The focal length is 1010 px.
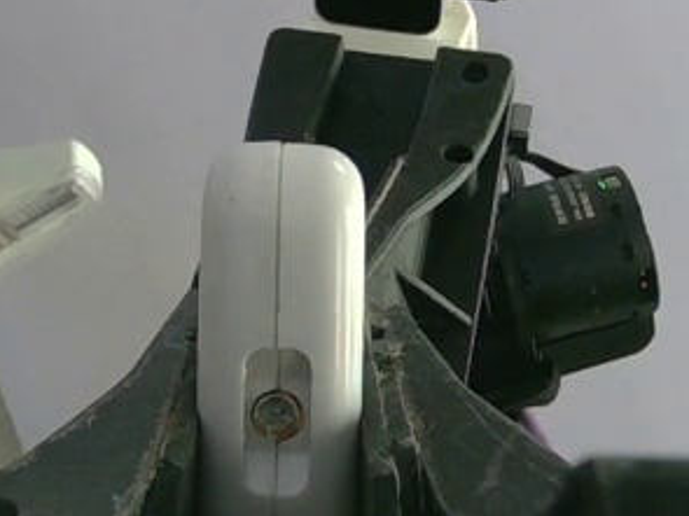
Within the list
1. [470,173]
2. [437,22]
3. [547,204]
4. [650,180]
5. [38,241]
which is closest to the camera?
[470,173]

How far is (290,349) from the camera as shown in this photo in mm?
105

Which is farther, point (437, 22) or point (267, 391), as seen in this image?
point (437, 22)

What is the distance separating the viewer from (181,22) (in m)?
0.847

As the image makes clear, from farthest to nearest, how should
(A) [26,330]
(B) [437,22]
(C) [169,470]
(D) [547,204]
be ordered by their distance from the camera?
(A) [26,330], (D) [547,204], (B) [437,22], (C) [169,470]

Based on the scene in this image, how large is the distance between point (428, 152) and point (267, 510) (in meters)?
0.171

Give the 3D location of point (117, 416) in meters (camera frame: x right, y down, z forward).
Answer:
(-0.021, 0.015, 0.095)

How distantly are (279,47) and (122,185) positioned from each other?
23.75 inches

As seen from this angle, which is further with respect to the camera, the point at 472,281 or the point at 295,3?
the point at 295,3

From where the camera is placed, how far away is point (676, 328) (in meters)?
0.826

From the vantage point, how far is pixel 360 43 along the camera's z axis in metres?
0.320

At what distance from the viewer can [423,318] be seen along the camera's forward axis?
264 mm

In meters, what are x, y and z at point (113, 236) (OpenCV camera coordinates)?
(-0.203, -0.019, 0.877)

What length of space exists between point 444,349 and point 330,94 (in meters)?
0.084

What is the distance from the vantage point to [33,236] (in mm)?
693

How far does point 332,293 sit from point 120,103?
0.792 m

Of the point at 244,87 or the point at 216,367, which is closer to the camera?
the point at 216,367

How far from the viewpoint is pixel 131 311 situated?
88.3cm

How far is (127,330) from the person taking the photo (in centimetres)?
88.6

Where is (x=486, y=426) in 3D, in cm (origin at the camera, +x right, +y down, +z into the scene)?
(1.3, 1.5, 9.4)

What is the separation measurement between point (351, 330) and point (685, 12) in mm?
766

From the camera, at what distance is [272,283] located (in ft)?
0.347

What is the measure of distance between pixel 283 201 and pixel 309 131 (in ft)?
0.547
